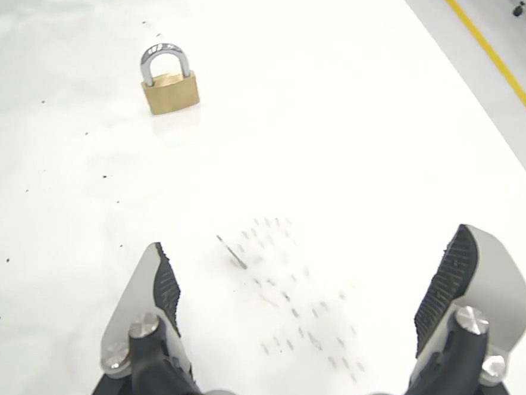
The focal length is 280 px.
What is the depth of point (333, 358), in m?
0.214
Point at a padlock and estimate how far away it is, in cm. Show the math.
Position in the image: (168, 91)
Edges: (156, 44), (178, 109)
Apparent size = √((178 - 156)² + (109 - 44)²) = 69 px
Real size ≈ 5.8 cm
Distance = focal length × real size / apparent size = 280 × 5.8 / 69 = 23.5 cm
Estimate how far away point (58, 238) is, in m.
0.209
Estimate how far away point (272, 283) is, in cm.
22.4
